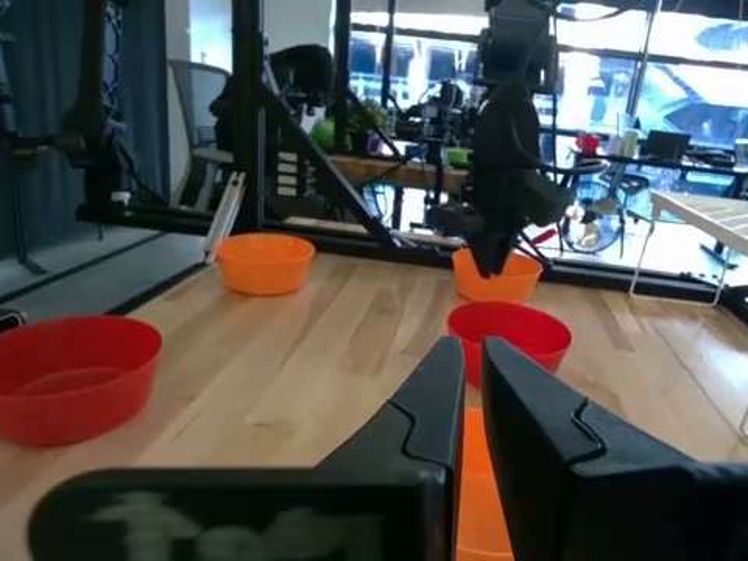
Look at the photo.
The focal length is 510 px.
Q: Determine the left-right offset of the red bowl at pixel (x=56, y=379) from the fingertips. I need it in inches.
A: left by 12.0 in
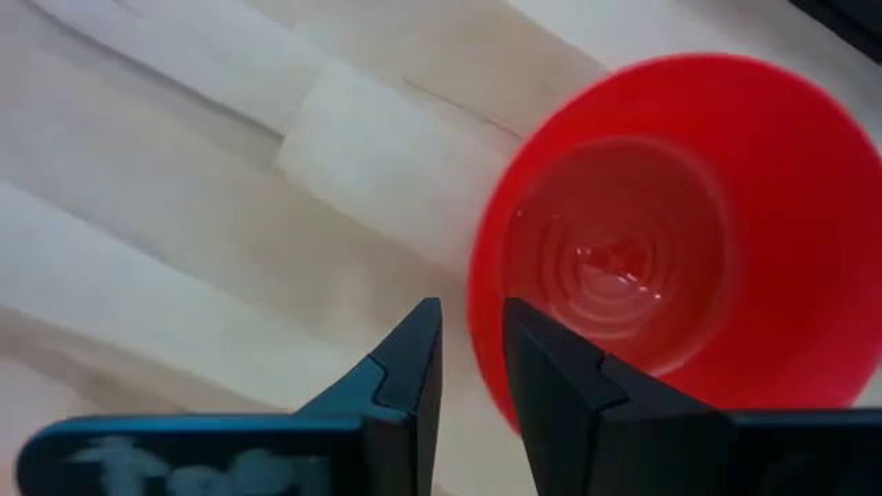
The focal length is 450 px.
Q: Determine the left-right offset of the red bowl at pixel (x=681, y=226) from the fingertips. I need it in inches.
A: right by 3.0 in
